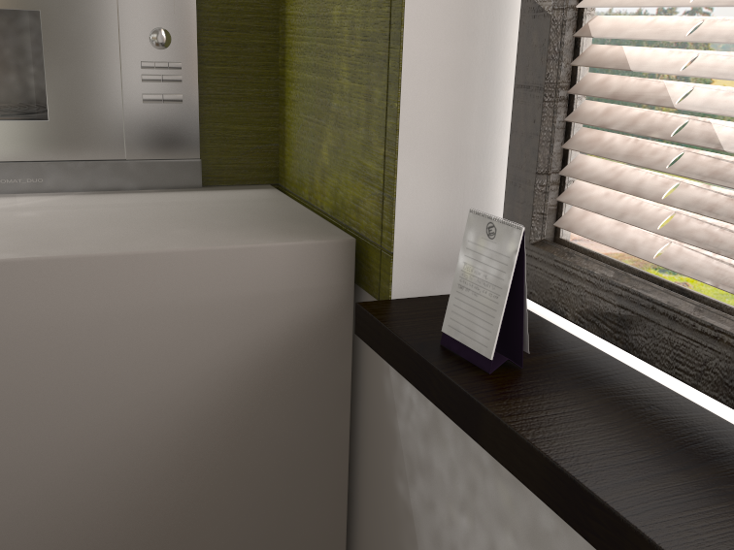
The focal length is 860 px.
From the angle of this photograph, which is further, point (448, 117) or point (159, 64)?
point (159, 64)

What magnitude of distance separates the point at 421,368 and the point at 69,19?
0.91 metres

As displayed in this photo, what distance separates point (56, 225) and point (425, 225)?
0.55 metres

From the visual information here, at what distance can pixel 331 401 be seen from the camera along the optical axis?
1358mm

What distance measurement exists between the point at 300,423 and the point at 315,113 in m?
0.52

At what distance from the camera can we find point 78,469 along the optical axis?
1.23m

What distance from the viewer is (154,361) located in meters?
1.23

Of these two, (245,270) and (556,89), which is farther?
(245,270)

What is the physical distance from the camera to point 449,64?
3.86ft

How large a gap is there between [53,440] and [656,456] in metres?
0.82

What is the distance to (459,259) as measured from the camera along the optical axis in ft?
3.42

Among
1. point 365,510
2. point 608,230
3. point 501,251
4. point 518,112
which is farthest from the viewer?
point 365,510

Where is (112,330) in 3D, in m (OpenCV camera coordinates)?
(-0.35, 0.08, 1.20)

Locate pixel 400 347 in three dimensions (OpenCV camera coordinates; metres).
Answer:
(0.04, 0.09, 1.08)

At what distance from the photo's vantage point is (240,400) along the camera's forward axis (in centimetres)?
130

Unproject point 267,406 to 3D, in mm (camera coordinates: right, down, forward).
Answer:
(-152, 203, 1318)

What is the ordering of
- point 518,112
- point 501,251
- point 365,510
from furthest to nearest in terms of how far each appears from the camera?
1. point 365,510
2. point 518,112
3. point 501,251

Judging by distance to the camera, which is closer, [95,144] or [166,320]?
[166,320]

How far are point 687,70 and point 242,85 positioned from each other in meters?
0.93

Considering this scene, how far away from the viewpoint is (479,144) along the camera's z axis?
1227 millimetres

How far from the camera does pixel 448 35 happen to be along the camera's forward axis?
3.82 feet

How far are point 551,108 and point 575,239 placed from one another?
27.9 feet

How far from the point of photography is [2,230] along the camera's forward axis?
1266 millimetres
